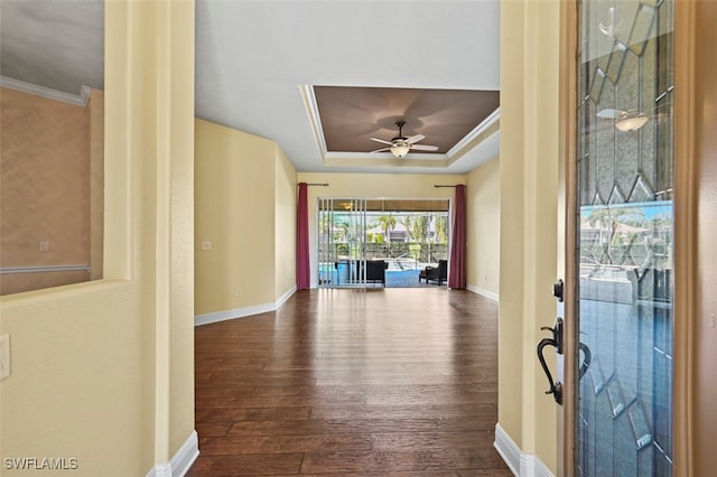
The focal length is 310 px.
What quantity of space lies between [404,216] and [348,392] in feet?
25.5

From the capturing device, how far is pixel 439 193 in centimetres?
760

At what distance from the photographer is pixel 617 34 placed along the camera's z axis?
37.9 inches

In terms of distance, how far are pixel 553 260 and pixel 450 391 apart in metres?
1.54

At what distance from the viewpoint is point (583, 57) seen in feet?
3.50

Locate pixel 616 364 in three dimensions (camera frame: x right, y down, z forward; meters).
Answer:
(0.80, 0.39, 0.97)

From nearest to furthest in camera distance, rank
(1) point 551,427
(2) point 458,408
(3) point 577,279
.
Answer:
(3) point 577,279 < (1) point 551,427 < (2) point 458,408

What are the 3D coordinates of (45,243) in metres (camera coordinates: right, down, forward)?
(-3.66, 0.06, 3.67)

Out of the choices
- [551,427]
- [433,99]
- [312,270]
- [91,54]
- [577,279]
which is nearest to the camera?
[577,279]

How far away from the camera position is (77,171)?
3734 millimetres

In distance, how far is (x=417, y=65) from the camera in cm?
287

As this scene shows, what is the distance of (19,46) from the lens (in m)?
3.04

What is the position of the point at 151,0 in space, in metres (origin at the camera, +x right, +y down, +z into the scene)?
(-0.99, -1.15, 1.51)

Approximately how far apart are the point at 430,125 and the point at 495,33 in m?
2.63

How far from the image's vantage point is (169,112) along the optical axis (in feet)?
4.97

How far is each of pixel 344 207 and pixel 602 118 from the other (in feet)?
22.0

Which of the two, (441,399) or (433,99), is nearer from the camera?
(441,399)

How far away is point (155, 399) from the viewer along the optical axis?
58.0 inches

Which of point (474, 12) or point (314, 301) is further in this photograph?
point (314, 301)

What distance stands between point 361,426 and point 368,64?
114 inches

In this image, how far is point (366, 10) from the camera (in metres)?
2.20

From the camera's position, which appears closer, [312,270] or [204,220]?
[204,220]

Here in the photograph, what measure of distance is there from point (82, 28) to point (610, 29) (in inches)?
150
